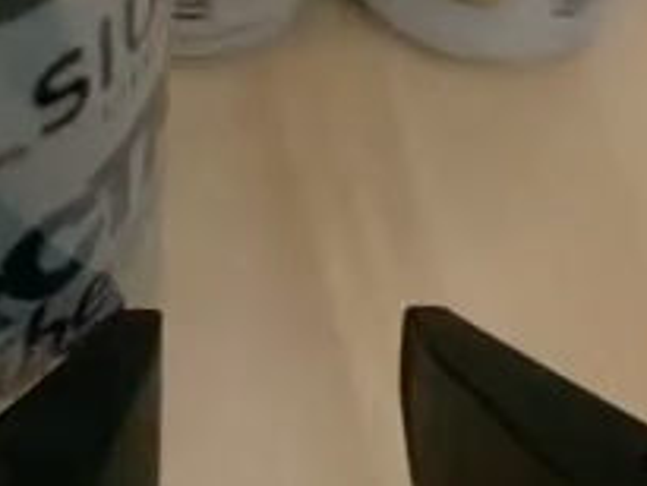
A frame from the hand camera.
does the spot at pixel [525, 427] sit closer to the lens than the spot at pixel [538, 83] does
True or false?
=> True.
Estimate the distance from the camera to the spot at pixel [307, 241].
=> 18.1cm.
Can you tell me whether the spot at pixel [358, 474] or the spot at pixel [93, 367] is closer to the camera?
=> The spot at pixel [93, 367].
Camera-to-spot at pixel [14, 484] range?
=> 6.6cm.
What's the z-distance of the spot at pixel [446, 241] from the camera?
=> 18.5cm.
